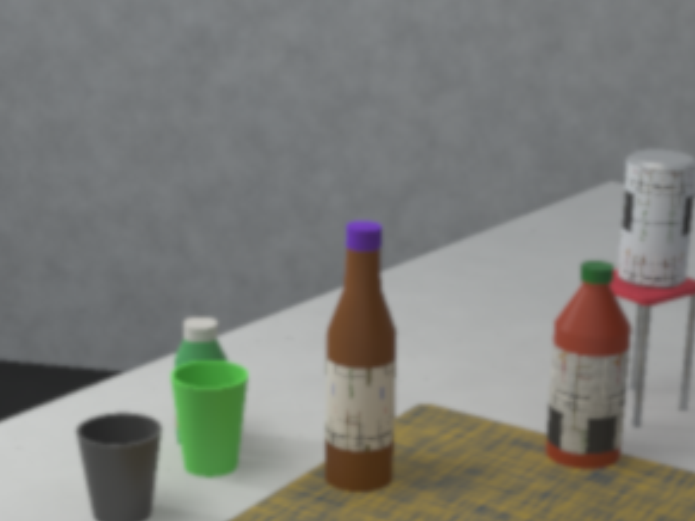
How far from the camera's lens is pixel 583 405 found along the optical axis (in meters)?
1.413

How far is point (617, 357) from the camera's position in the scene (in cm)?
140.4

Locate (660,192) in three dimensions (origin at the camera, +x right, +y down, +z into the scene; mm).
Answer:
(290, -64, 1475)

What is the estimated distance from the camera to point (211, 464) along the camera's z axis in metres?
1.402

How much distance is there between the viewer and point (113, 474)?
1.293 m

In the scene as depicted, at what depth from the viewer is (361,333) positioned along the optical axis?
1339mm

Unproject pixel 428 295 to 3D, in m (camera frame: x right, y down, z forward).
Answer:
(0.096, 0.041, 1.893)

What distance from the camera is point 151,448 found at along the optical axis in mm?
1300

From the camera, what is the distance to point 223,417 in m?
1.386

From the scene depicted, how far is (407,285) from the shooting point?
1925 mm

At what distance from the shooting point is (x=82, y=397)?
5.170 ft
